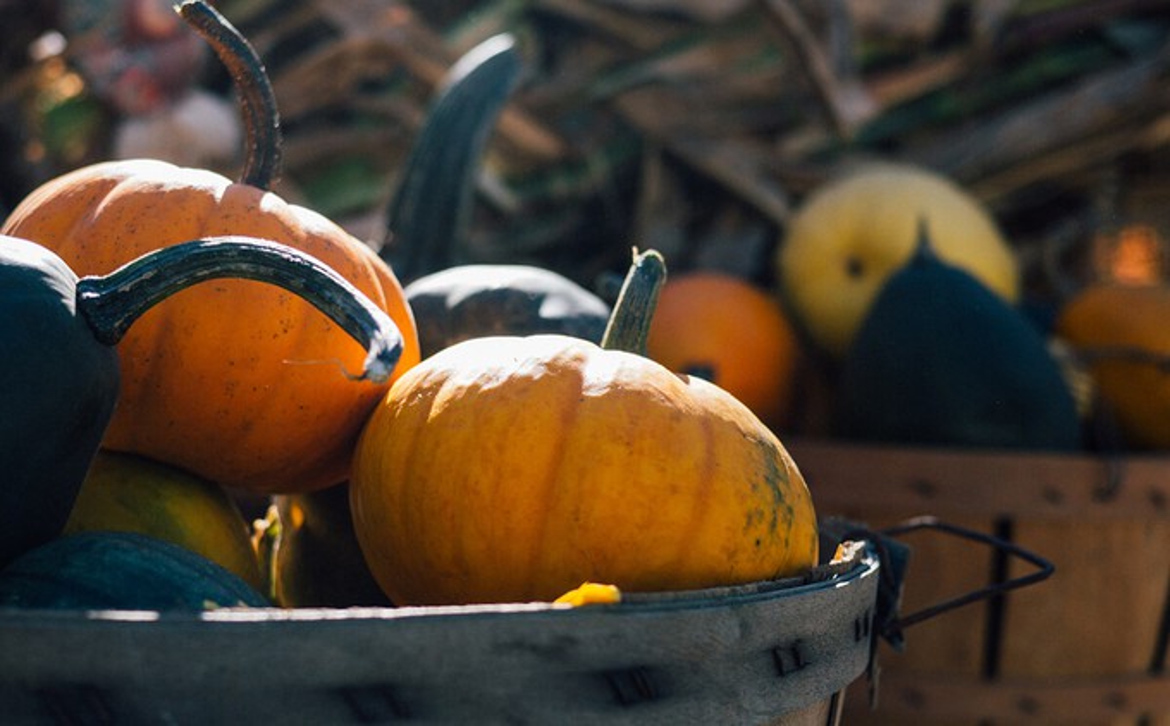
For the basket handle @ (x=899, y=565) and the long pumpkin stem @ (x=243, y=264), which is farther from the camera? Reply in plain English.

the basket handle

How far from the camera would you say the orange pumpkin @ (x=570, y=475) is in centimetres? Reply in plain English.

66.1 centimetres, roughly.

From the camera, how far is the spot at (x=456, y=551) in centimetres? Reply in plain English.

It's about 66.6 centimetres away.

Give the depth of the spot at (x=522, y=375) relative to the camera. [centimetres] Reply in plain English.

Its depth is about 68.7 centimetres.

I'd like to know the distance between the orange pumpkin @ (x=570, y=475) and the long pumpkin stem @ (x=243, y=264). [centimetres] Reply in plain English.

Straight line: 13.4 centimetres.

What is the Euclidean distance between the basket handle @ (x=899, y=565) and the spot at (x=522, y=375) in centimetres? Reply in plain English.

approx 18.5 centimetres

